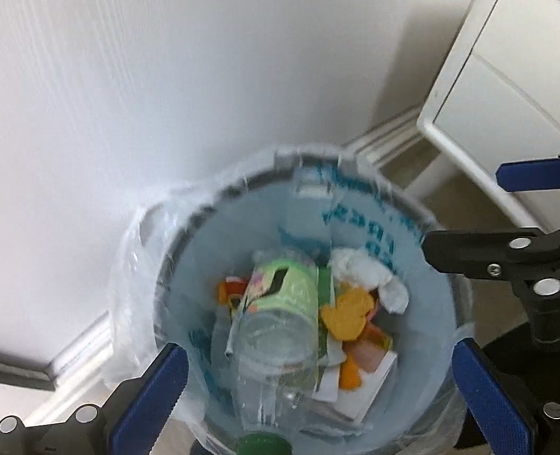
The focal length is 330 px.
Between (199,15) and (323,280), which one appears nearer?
(199,15)

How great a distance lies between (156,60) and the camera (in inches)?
8.46

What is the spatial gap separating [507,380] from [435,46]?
59.5cm

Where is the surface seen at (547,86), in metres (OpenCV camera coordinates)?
(0.243, -0.142, 0.208)

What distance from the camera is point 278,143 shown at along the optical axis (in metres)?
0.417

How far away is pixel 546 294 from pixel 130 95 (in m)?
0.273

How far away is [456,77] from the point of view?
0.966ft

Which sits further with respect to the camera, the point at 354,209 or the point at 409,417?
the point at 354,209

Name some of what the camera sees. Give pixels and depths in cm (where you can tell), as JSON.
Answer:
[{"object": "clear plastic bottle", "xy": [277, 333]}, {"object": "round bin", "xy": [196, 248], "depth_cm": 25.3}, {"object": "white cabinet", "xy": [507, 85], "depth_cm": 24.6}, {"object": "orange peel", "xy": [346, 314], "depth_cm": 29.7}]

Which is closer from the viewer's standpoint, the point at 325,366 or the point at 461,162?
the point at 325,366

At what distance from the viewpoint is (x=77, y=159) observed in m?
0.224

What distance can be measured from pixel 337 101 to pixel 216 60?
0.732 ft

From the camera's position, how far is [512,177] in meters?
0.155

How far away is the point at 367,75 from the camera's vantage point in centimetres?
42.5

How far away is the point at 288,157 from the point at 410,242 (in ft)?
0.425

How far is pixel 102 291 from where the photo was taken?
0.354m

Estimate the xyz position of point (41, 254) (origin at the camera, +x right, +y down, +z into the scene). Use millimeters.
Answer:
(-227, 19, 247)

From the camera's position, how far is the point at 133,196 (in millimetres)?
299
